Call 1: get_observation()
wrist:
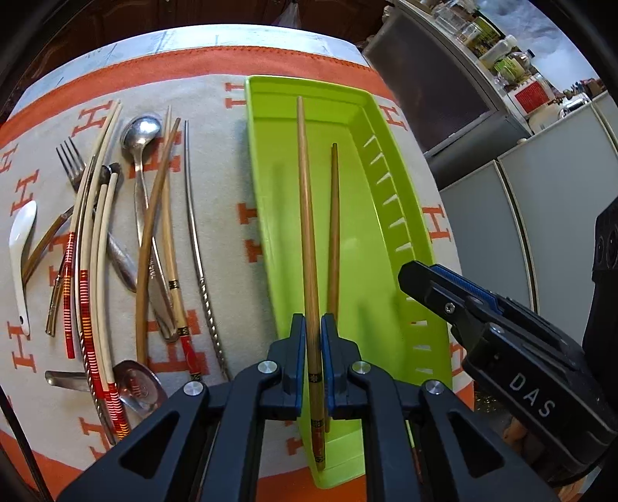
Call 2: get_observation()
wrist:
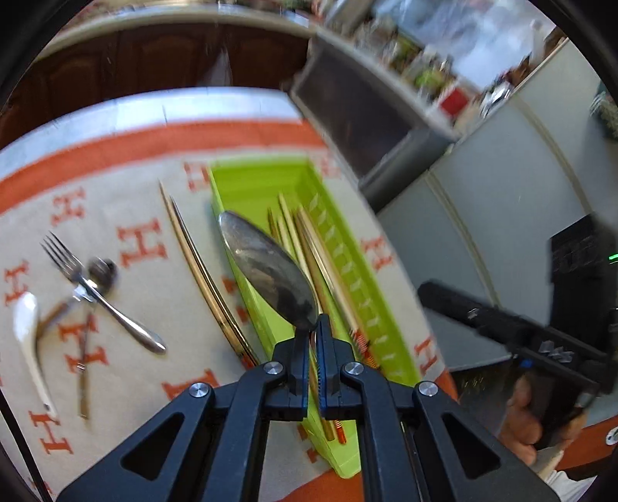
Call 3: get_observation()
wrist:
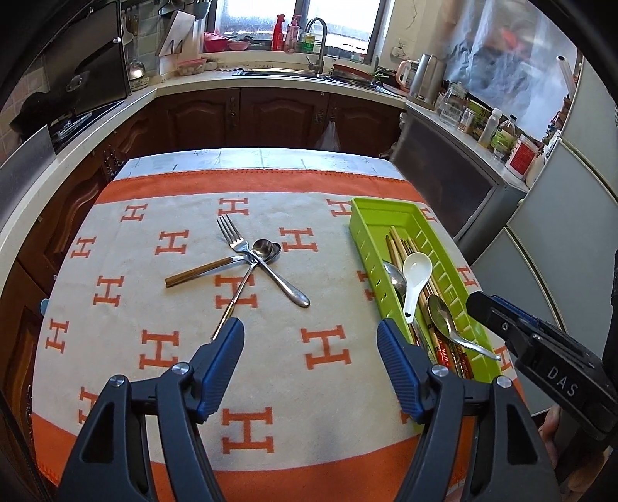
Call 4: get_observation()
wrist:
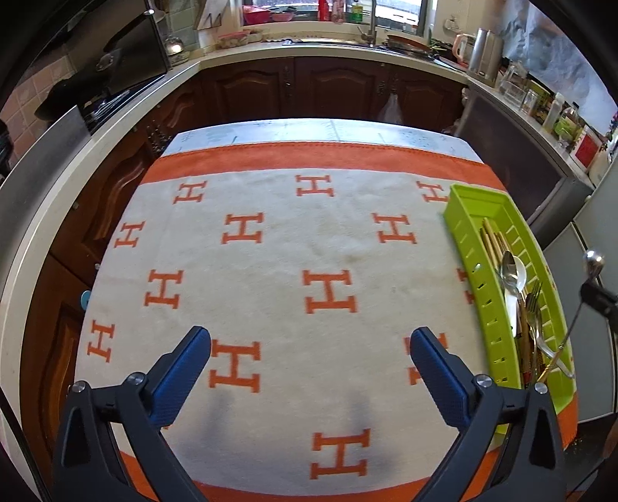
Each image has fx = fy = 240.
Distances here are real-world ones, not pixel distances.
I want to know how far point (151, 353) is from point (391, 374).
approximately 0.225 metres
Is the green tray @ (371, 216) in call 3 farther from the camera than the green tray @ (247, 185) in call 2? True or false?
true
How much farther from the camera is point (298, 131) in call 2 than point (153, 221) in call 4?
0.078 metres
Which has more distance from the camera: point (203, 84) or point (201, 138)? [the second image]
point (203, 84)
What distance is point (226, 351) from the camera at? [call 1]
approximately 0.143 metres
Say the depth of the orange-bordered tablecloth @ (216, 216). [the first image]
approximately 0.158 metres
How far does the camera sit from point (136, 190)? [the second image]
approximately 0.196 metres
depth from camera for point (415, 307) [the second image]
approximately 0.296 metres
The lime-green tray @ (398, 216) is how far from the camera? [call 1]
approximately 0.178 metres
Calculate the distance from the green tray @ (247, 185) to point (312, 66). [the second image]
approximately 0.818 metres
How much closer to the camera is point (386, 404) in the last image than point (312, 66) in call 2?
0.525 metres
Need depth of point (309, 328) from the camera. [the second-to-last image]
approximately 0.243 metres
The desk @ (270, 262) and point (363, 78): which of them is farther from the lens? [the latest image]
point (363, 78)
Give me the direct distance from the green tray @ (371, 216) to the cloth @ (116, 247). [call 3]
approximately 0.388 metres
